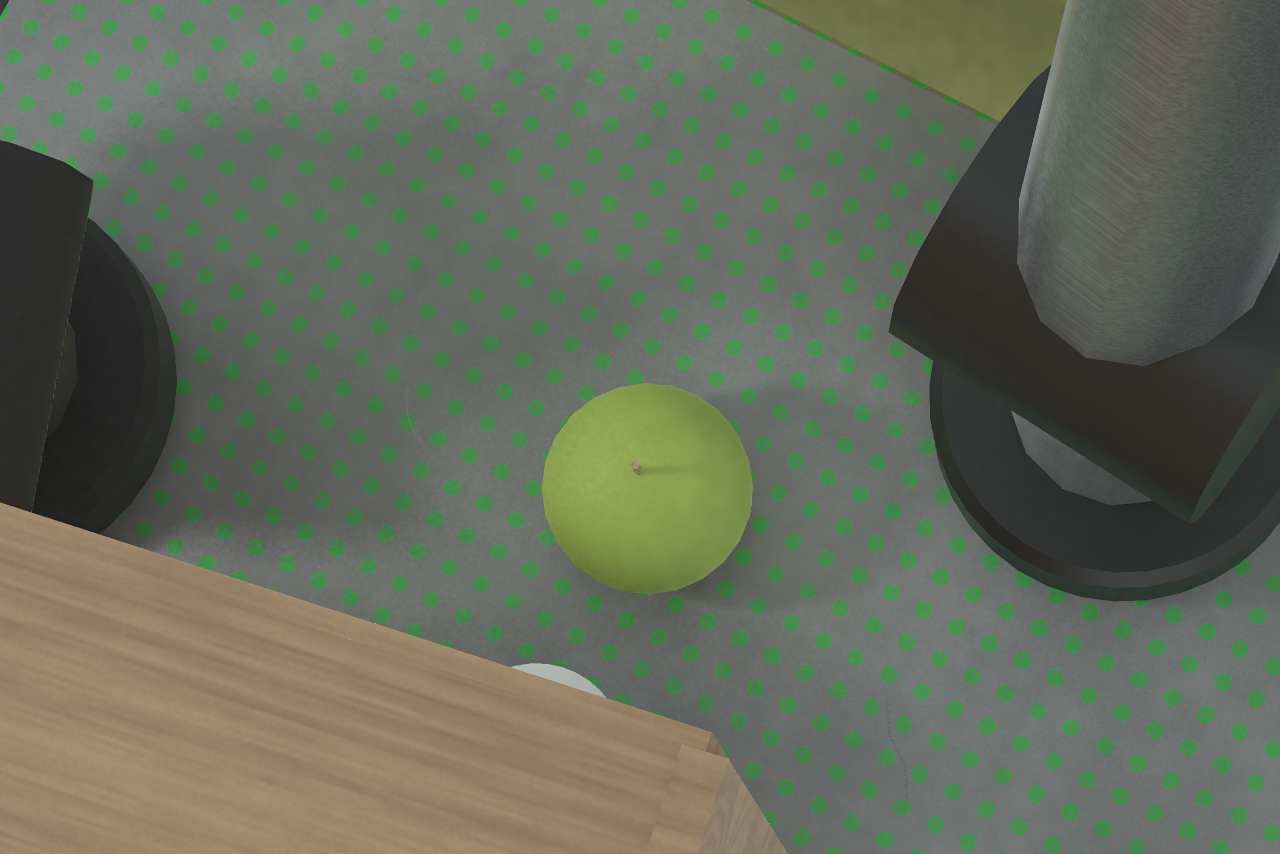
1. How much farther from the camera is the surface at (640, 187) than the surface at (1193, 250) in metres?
0.32
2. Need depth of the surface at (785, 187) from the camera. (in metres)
1.45
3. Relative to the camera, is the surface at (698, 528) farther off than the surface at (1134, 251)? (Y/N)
Y
